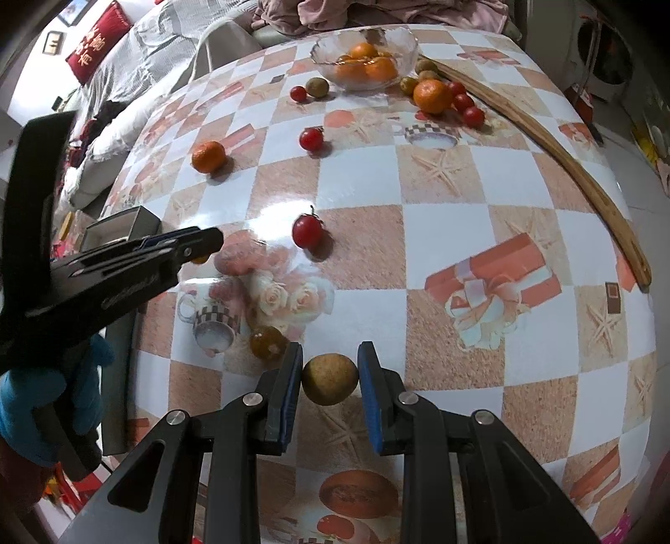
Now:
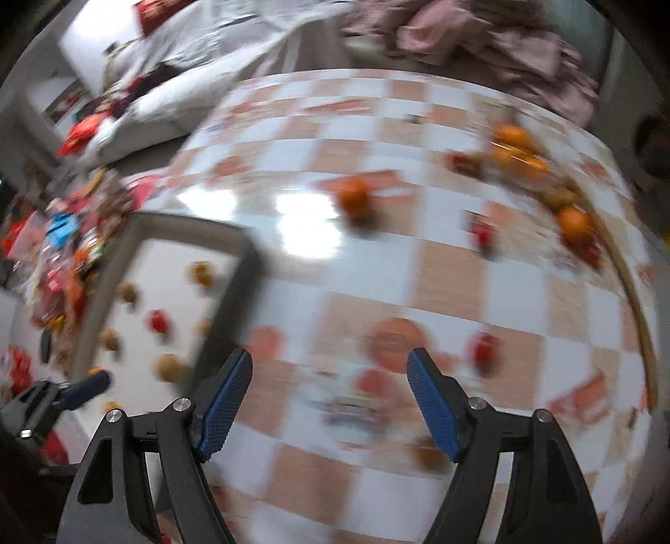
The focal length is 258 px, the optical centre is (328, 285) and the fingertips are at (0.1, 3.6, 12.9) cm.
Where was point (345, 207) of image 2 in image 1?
[198, 166]
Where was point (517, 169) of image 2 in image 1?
[359, 74]
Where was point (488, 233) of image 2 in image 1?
[315, 136]
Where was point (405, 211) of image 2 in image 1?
[252, 150]
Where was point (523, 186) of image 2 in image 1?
[372, 87]
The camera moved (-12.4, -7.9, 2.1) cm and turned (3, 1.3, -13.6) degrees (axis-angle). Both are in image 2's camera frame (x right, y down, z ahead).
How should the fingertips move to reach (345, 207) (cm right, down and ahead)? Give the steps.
Same point in image 1: (198, 166)
Lens distortion: too large to triangulate
Depth ≈ 21.3 cm
Right of the camera ≈ 1.4 cm
Down from the camera ≈ -6.7 cm
Offset = (right, down, depth) - fingertips = (1.4, -6.7, 21.3) - (0.1, 3.6, 12.9) = (1.3, -10.3, 8.4) cm
Between the fingers? no
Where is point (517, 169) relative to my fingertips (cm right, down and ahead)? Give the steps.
Same point in image 1: (359, 74)
Lens distortion: too large to triangulate
Depth ≈ 19.5 cm
Right of the camera ≈ 19.8 cm
Down from the camera ≈ -12.2 cm
Offset = (right, down, depth) - fingertips = (19.8, -12.2, 19.5) - (0.1, 3.6, 12.9) = (19.7, -15.8, 6.6) cm
Between the fingers? no
